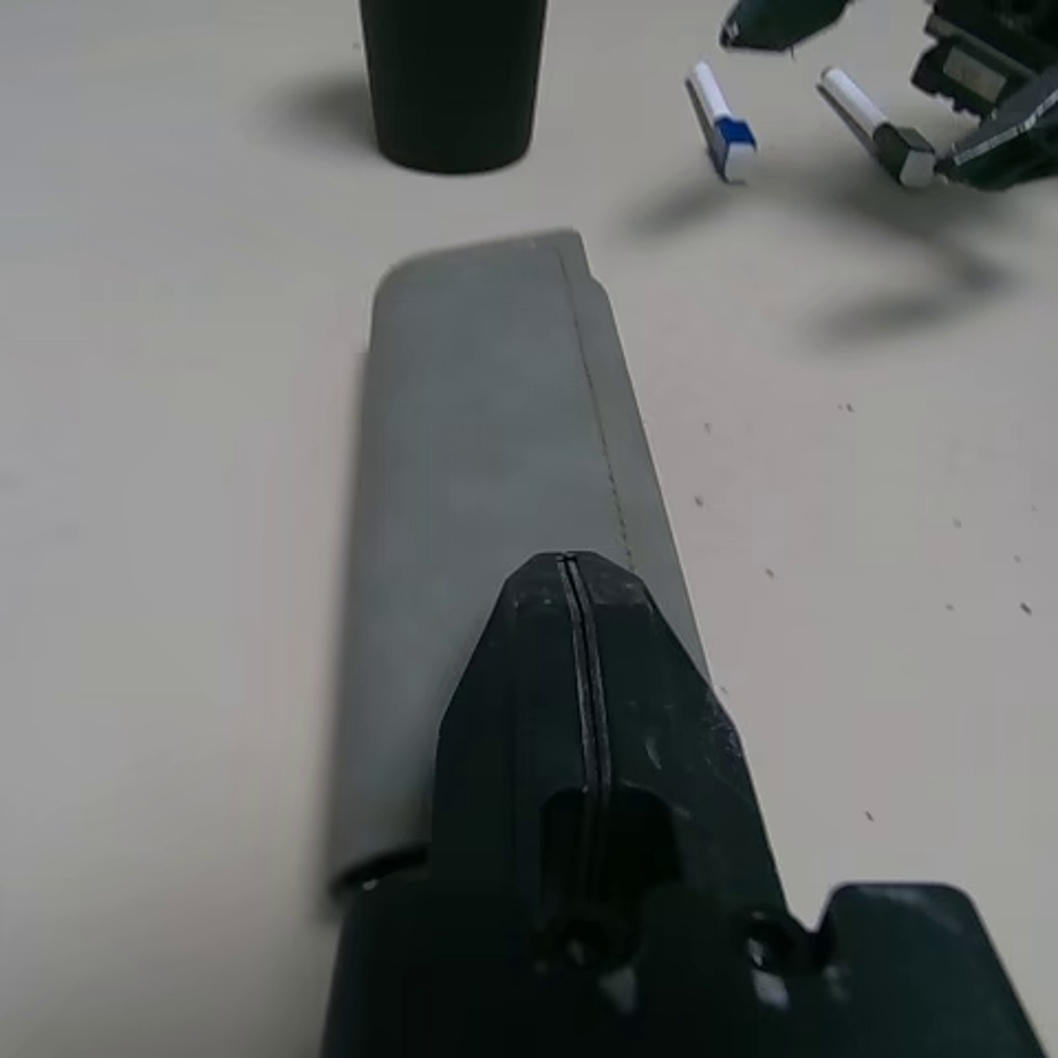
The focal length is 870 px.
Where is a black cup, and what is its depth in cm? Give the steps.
Position in the image: (455, 65)
Opposite edges: (371, 87), (536, 87)
Apparent size = 536 - 371 = 165 px
Physical size: about 5.9 cm
Depth = focal length * physical size / apparent size = 870 * 5.9 / 165 = 31.1 cm
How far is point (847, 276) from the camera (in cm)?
27.4
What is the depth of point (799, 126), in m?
0.362
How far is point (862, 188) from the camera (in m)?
0.321
